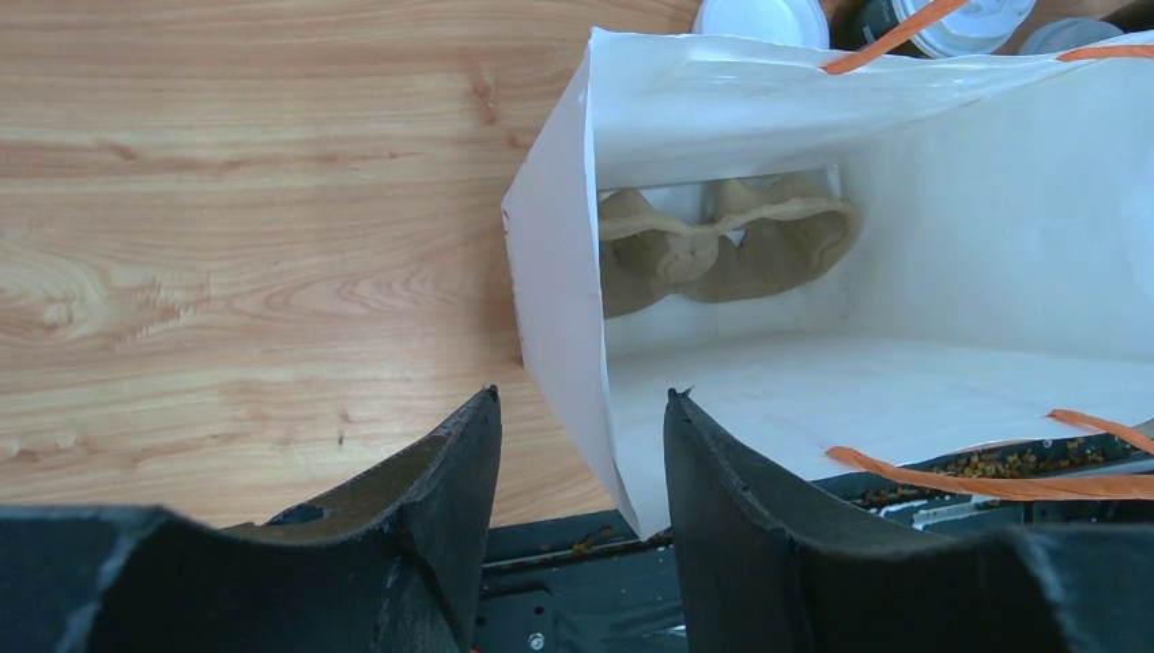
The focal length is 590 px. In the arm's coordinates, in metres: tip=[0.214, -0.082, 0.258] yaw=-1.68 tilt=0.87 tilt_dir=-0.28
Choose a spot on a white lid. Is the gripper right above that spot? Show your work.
White lid: pixel (1071, 33)
Spot straight below the gripper: (506, 342)
Error right in the image ≈ 0.332 m
Error up in the image ≈ 0.197 m
Image right, in the arm's axes = (cos(yaw), sin(yaw)) = (cos(-1.68), sin(-1.68)) = (-0.109, -0.994)
Image up, in the arm's axes = (-sin(yaw), cos(yaw)) = (0.994, -0.109)
Move = error right × image right + error up × image up = 0.332 × (-0.109, -0.994) + 0.197 × (0.994, -0.109) = (0.160, -0.351) m
New position = tip + move = (0.214, -0.082) + (0.160, -0.351) = (0.374, -0.433) m
Distance to move = √(0.160² + (-0.351)²) = 0.386 m
Lined up (within 0.02 m)? 0.386 ≥ 0.02, so no
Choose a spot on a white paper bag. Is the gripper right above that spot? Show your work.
White paper bag: pixel (972, 327)
Spot straight below the gripper: (506, 342)
Error right in the image ≈ 0.212 m
Error up in the image ≈ 0.017 m
Image right, in the arm's axes = (cos(yaw), sin(yaw)) = (cos(-1.68), sin(-1.68)) = (-0.109, -0.994)
Image up, in the arm's axes = (-sin(yaw), cos(yaw)) = (0.994, -0.109)
Move = error right × image right + error up × image up = 0.212 × (-0.109, -0.994) + 0.017 × (0.994, -0.109) = (-0.006, -0.213) m
New position = tip + move = (0.214, -0.082) + (-0.006, -0.213) = (0.208, -0.295) m
Distance to move = √((-0.006)² + (-0.213)²) = 0.213 m
Lined up (within 0.02 m)? 0.213 ≥ 0.02, so no
